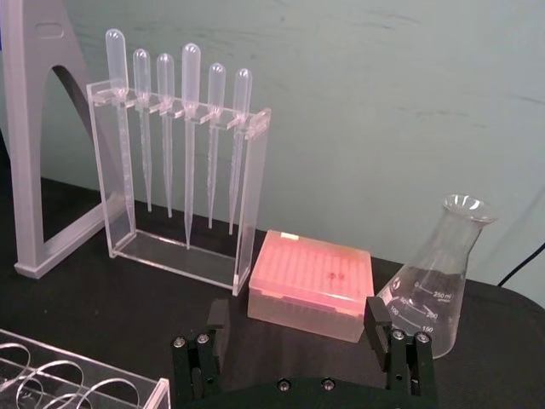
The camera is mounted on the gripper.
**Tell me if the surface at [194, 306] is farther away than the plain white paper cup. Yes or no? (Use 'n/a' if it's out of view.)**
n/a

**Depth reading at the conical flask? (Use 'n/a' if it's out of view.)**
11.2 inches

